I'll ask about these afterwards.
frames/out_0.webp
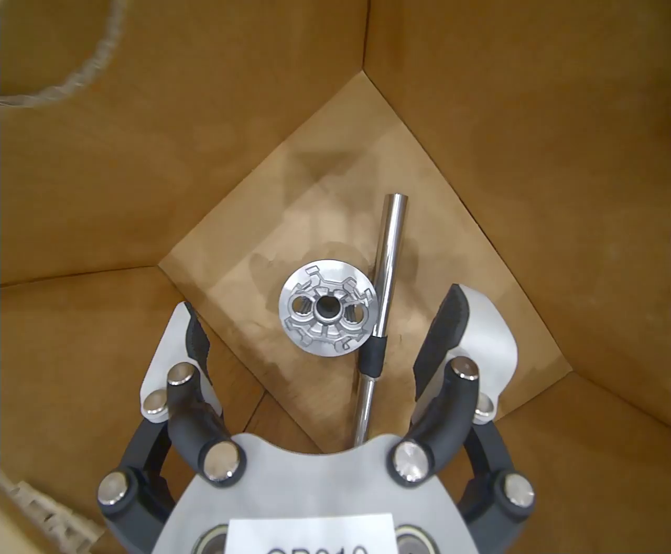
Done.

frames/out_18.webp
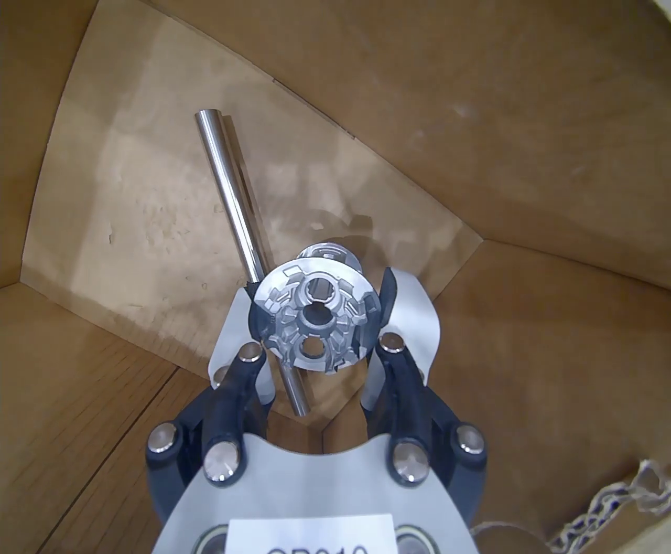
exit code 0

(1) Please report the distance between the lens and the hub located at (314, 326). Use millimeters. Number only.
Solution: 106
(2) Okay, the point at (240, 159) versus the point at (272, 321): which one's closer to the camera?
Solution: point at (272, 321)
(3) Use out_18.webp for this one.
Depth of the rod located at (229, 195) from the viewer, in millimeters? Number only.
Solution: 150
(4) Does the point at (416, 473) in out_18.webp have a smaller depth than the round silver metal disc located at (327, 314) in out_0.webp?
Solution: Yes
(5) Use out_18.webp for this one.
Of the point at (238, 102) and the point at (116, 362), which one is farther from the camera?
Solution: point at (116, 362)
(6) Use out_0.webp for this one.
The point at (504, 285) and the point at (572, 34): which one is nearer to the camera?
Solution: point at (572, 34)
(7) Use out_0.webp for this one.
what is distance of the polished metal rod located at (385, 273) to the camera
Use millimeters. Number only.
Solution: 184
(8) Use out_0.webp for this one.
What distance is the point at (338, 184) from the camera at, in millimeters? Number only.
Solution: 187
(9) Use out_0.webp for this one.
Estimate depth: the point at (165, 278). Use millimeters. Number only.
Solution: 206
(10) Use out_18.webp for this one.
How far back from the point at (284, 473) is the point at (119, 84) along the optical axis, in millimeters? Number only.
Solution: 84
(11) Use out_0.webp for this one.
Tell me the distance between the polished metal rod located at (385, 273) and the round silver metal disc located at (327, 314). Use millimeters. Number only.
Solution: 54
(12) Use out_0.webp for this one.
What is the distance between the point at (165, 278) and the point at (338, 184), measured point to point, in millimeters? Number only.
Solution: 157
